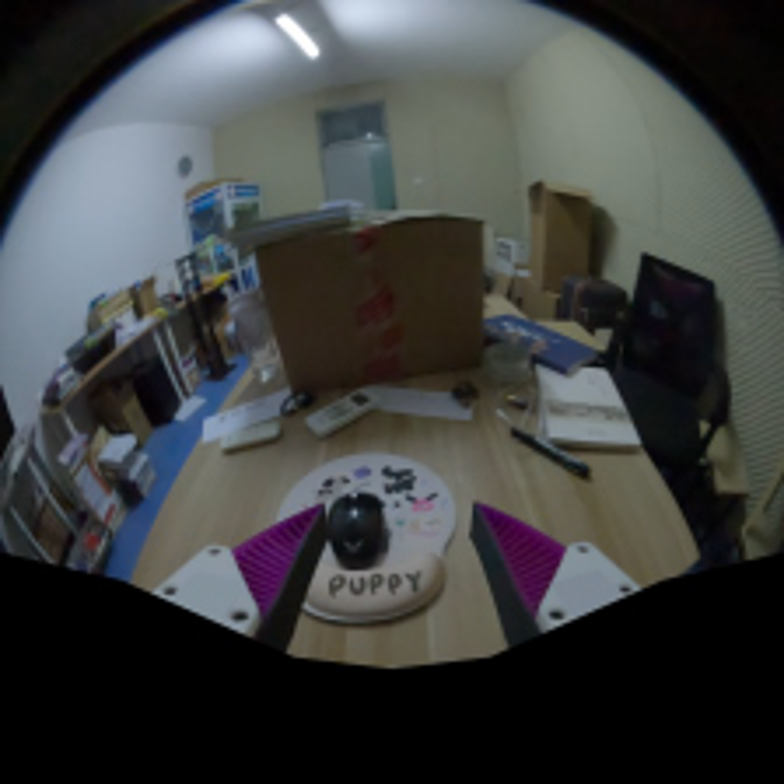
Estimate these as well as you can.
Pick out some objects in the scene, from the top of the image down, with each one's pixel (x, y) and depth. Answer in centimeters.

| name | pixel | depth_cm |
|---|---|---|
| cardboard box | [561, 215] | 156.3 |
| cardboard box | [397, 295] | 53.7 |
| cardboard box | [526, 295] | 225.1 |
| cardboard box | [145, 299] | 173.7 |
| clear plastic bottle | [253, 334] | 64.2 |
| blue book | [561, 355] | 59.8 |
| clear glass cup | [505, 365] | 55.5 |
| white paper sheet | [393, 400] | 57.3 |
| white remote control | [358, 404] | 54.7 |
| white notebook | [586, 407] | 46.0 |
| white paper sheet | [267, 407] | 59.9 |
| white remote control | [243, 439] | 50.4 |
| black pen | [551, 453] | 39.8 |
| round mouse pad | [418, 505] | 36.6 |
| black computer mouse | [358, 537] | 30.1 |

